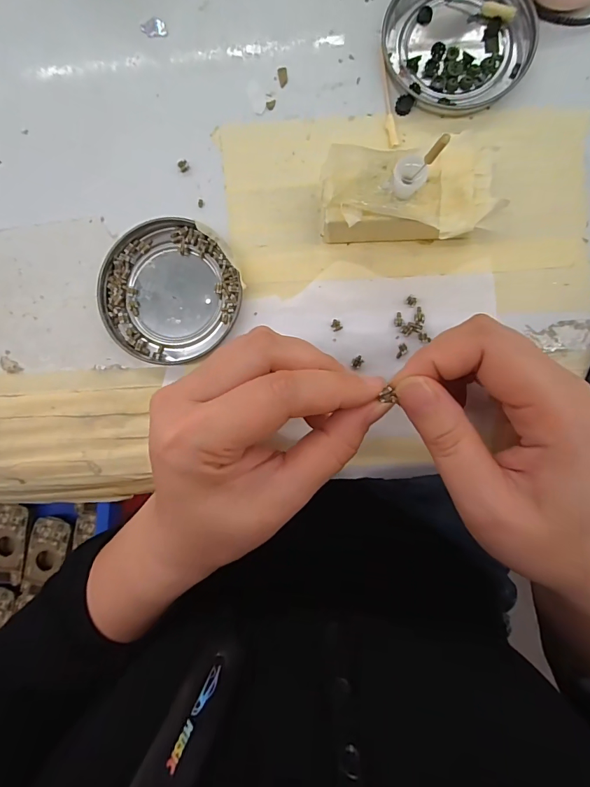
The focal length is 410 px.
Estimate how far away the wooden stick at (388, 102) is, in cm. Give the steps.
Opposite edges: (380, 50), (398, 147)
Physical size ~ 5.5 cm
Apparent size = sqrt((398 - 380)**2 + (147 - 50)**2) = 99 px
Distance from the camera = focal length * physical size / apparent size = 410 * 5.5 / 99 = 22.8 cm
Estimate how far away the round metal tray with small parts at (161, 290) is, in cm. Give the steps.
Opposite edges: (170, 217), (170, 365)
Physical size ~ 8.4 cm
Apparent size = 365 - 217 = 148 px
Distance from the camera = focal length * physical size / apparent size = 410 * 8.4 / 148 = 23.3 cm
